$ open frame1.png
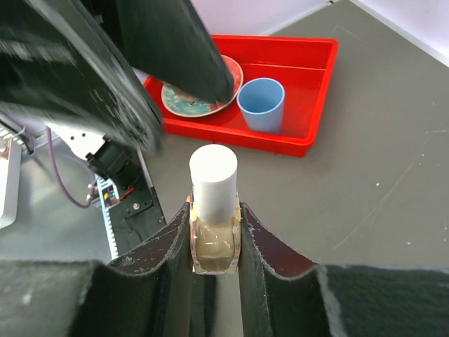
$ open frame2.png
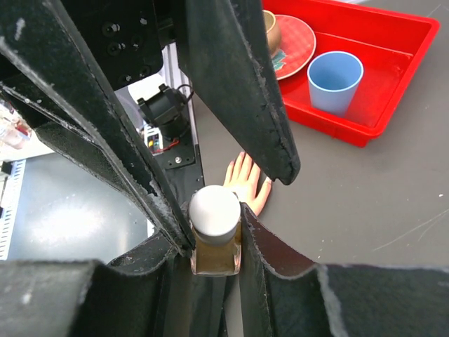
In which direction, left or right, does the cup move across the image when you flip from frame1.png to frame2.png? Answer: right
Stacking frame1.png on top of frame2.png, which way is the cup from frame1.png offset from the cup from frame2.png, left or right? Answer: left
